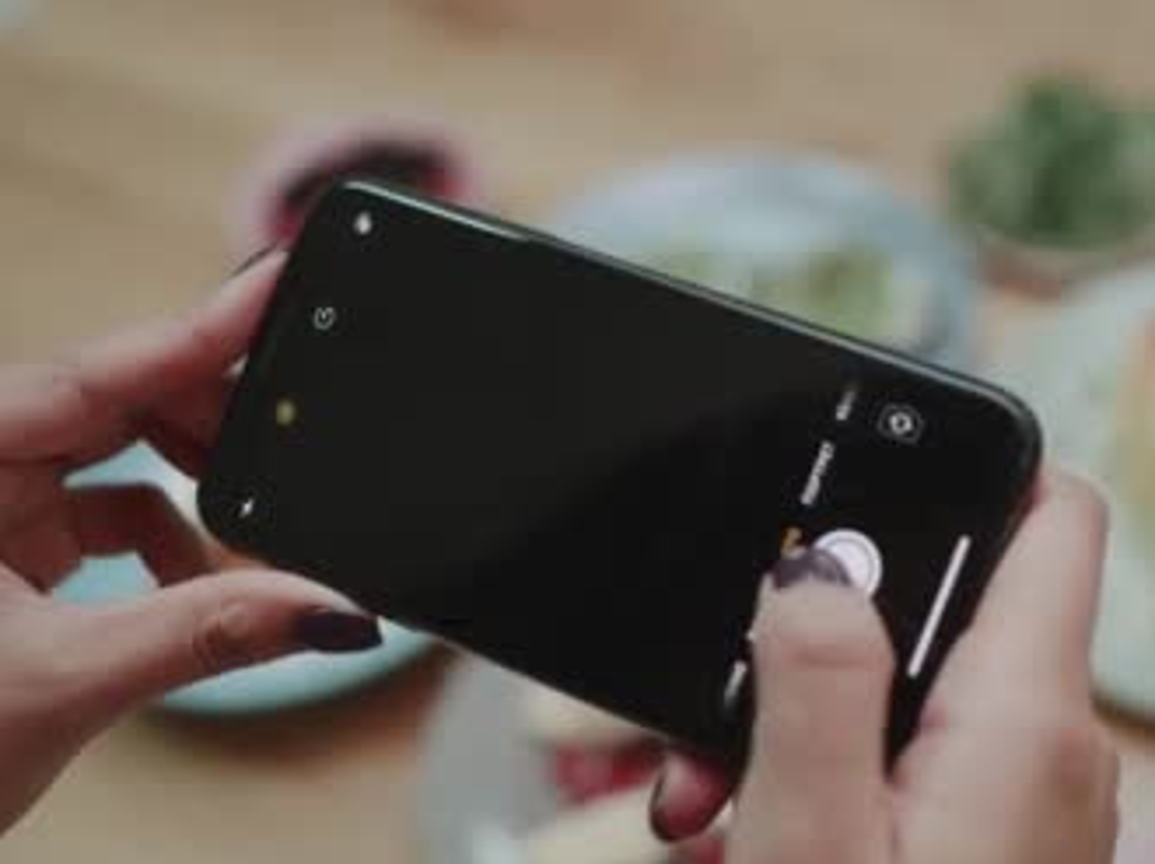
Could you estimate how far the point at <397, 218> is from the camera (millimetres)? 592 mm.
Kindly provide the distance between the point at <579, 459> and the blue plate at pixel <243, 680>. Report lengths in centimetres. 21.6 cm.
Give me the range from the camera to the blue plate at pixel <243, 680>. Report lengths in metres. 0.753 m.
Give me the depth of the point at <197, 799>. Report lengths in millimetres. 755 mm.
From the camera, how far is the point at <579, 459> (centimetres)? 57.8 cm.
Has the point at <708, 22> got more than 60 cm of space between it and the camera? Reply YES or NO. YES.
